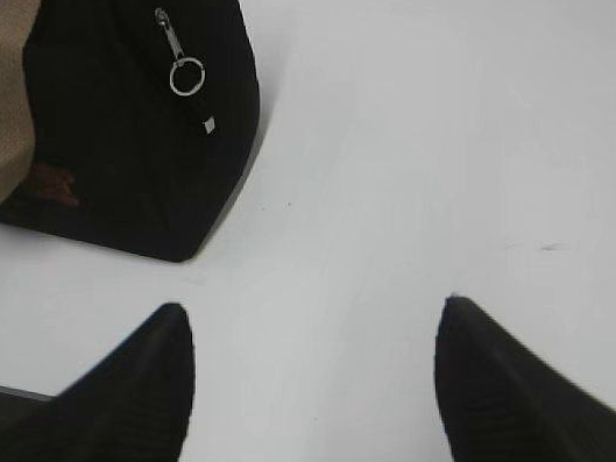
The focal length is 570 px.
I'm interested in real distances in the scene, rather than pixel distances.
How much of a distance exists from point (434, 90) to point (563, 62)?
114 millimetres

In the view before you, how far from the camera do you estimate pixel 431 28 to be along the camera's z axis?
0.509m

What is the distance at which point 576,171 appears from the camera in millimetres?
417

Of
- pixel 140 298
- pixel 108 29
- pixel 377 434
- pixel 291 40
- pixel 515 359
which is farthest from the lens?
pixel 291 40

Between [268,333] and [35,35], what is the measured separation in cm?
20.6

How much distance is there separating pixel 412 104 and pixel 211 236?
19.6 cm

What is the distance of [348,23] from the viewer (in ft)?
1.696

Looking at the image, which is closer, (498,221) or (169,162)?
(169,162)

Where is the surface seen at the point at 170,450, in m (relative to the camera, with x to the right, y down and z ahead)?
(-0.025, 0.040, 0.105)

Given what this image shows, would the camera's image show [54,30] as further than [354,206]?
No

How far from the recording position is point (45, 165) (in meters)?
0.337

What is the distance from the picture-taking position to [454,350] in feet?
0.350

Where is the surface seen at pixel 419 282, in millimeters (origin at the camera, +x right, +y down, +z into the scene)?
(73, 34, 373)

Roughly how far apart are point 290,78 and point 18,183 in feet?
0.761

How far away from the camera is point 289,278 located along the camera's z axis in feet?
1.243

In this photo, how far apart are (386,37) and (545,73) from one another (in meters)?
0.138

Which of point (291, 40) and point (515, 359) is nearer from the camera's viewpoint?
point (515, 359)

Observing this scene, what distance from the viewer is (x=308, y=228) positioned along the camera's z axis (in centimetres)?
40.0

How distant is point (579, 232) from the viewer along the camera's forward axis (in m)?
0.388

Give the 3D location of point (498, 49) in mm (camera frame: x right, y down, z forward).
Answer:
(164, -156, 490)

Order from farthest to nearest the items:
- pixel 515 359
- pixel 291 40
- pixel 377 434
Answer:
pixel 291 40
pixel 377 434
pixel 515 359

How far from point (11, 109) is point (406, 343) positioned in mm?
258

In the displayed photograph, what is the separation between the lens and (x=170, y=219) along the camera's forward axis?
1.176ft
